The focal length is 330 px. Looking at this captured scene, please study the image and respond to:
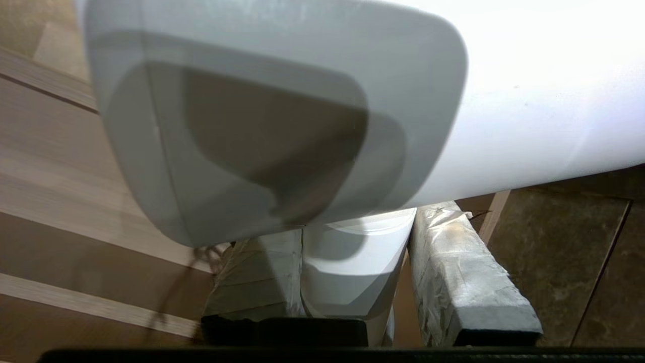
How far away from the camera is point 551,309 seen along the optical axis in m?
0.378

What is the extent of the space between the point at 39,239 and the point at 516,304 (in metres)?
0.448

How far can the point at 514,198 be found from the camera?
48.0cm

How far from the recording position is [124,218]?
385mm

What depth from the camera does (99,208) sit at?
1.240 ft

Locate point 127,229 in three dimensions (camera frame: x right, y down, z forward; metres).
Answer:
(-0.236, 0.057, 0.388)

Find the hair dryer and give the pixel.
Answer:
[504, 100]

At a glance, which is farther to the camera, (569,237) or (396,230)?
(569,237)

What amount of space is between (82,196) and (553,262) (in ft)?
1.860

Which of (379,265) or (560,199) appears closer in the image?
(379,265)

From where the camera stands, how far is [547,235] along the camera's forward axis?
16.25 inches

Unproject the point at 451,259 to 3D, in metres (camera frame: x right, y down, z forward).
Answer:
(0.033, 0.020, 0.084)

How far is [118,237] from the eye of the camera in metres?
0.387

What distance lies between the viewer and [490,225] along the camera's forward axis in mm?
376

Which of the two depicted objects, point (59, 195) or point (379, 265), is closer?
point (379, 265)

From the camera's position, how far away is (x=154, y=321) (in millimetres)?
312

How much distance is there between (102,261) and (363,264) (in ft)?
1.221

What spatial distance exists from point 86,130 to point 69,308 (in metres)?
0.191
